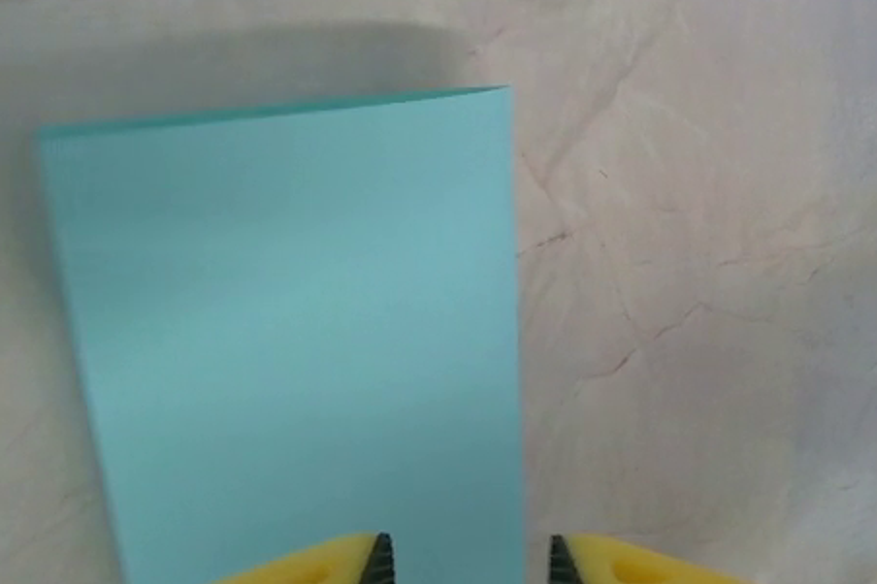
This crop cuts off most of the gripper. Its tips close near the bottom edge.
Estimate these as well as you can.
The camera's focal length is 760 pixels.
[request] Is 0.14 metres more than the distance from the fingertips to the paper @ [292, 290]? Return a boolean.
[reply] true
